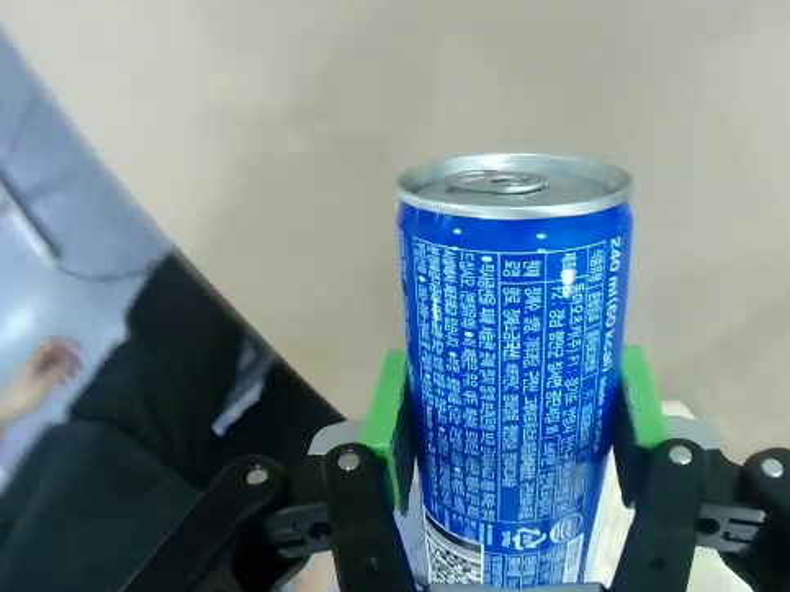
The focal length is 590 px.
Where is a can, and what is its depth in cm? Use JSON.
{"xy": [512, 241], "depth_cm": 10.4}
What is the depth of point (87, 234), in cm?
154.3
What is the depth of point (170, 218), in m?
0.44
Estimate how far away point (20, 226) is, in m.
1.52
